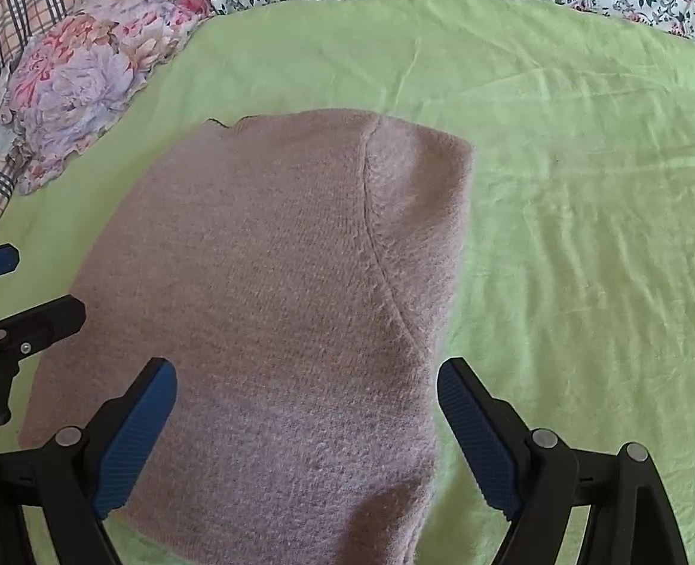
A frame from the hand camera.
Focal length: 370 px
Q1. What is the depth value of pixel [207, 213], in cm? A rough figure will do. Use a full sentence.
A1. The distance from the camera to pixel [207, 213] is 19cm.

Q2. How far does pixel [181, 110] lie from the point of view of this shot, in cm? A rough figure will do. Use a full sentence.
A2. From where the picture was taken, pixel [181, 110] is about 38cm away.

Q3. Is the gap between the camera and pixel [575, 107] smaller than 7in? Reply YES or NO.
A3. NO.

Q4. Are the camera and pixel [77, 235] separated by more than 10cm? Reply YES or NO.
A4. YES.

